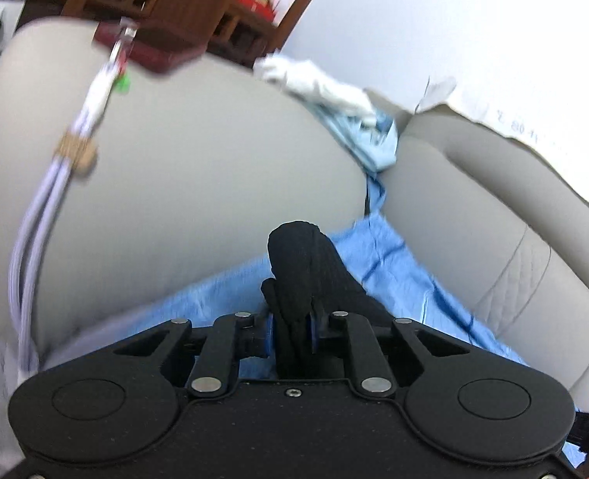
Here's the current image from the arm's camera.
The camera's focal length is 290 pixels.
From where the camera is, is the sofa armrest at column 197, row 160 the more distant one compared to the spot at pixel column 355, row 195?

No.

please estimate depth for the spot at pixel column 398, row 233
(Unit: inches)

Approximately 21.1 in.

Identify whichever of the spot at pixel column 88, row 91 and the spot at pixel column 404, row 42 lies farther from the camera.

I think the spot at pixel column 404, row 42.

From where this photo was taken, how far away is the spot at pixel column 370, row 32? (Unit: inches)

Roughly 31.0 in.

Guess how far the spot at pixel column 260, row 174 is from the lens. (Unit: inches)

It's 10.6 in away.

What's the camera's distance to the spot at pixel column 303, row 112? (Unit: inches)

16.2 in or so.

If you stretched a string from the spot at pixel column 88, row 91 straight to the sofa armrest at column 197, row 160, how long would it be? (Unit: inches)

approx 3.9 in

